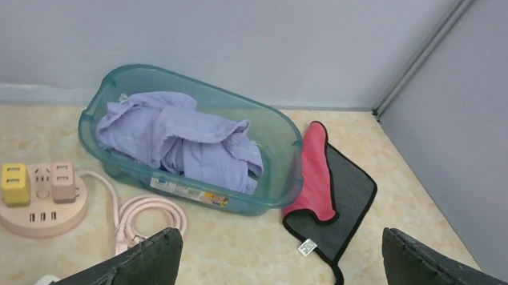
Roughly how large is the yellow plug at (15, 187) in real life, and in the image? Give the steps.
Real size ≈ 5.4 cm
Edge pixels: (15, 163), (15, 206)
Apparent size = 206 - 163 = 43 px
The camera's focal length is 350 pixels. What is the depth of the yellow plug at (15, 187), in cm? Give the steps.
Depth = focal length × real size / apparent size = 350 × 5.4 / 43 = 44.0 cm
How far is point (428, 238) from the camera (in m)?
0.785
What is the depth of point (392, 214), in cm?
78.5
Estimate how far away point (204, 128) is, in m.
0.571
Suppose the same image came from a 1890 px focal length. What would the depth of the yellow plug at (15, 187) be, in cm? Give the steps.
Depth = focal length × real size / apparent size = 1890 × 5.4 / 43 = 237.3 cm
